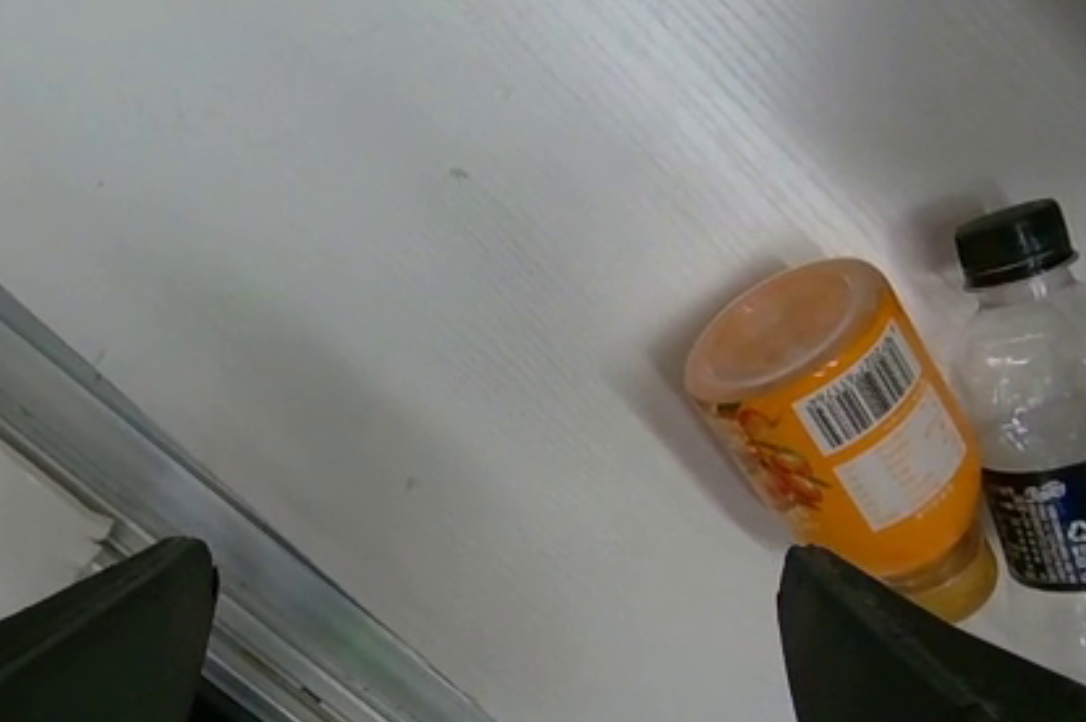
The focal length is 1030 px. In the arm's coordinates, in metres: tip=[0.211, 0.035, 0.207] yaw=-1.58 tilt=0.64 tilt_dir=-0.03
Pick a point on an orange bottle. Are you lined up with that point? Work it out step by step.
Orange bottle: at (857, 430)
Spot straight below the gripper: (506, 357)
Offset right in the picture ≈ 0.094 m
Offset up in the picture ≈ -0.009 m
Picture right, in the arm's axes = (cos(yaw), sin(yaw)) = (cos(-1.58), sin(-1.58)) = (-0.009, -1.000)
Picture up, in the arm's axes = (-sin(yaw), cos(yaw)) = (1.000, -0.009)
Move = offset right × picture right + offset up × picture up = 0.094 × (-0.009, -1.000) + (-0.009) × (1.000, -0.009) = (-0.010, -0.094) m
Target = tip + move = (0.211, 0.035) + (-0.010, -0.094) = (0.201, -0.059) m
Distance to move = √((-0.010)² + (-0.094)²) = 0.095 m
Lined up (within 0.02 m)? 0.095 ≥ 0.02, so no
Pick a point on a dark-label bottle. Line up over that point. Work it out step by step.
Dark-label bottle: at (1084, 453)
Spot straight below the gripper: (506, 357)
Offset right in the picture ≈ 0.164 m
Offset up in the picture ≈ -0.018 m
Picture right, in the arm's axes = (cos(yaw), sin(yaw)) = (cos(-1.58), sin(-1.58)) = (-0.009, -1.000)
Picture up, in the arm's axes = (-sin(yaw), cos(yaw)) = (1.000, -0.009)
Move = offset right × picture right + offset up × picture up = 0.164 × (-0.009, -1.000) + (-0.018) × (1.000, -0.009) = (-0.019, -0.164) m
Target = tip + move = (0.211, 0.035) + (-0.019, -0.164) = (0.192, -0.129) m
Distance to move = √((-0.019)² + (-0.164)²) = 0.165 m
Lined up already (within 0.02 m)? 0.165 ≥ 0.02, so no
